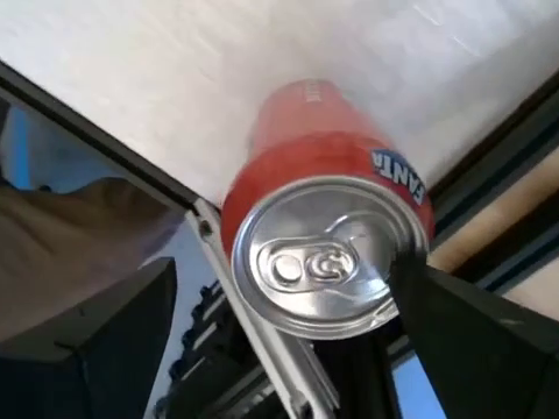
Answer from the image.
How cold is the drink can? Can't tell from a photo.
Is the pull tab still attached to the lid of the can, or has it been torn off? The pull tab is still attached to the lid.
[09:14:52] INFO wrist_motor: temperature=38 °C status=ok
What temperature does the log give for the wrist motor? 38 °C
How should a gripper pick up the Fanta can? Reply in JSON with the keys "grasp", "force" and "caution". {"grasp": "around the sides of the body", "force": "gentle but firm", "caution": "avoid denting the thin metal or pulling on the tab"}
Before approaching the red can at (330, 233), how far must I move horizontally and vertically to be lined up? right by 0.3 inches and up by 0.6 inches
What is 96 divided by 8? 12
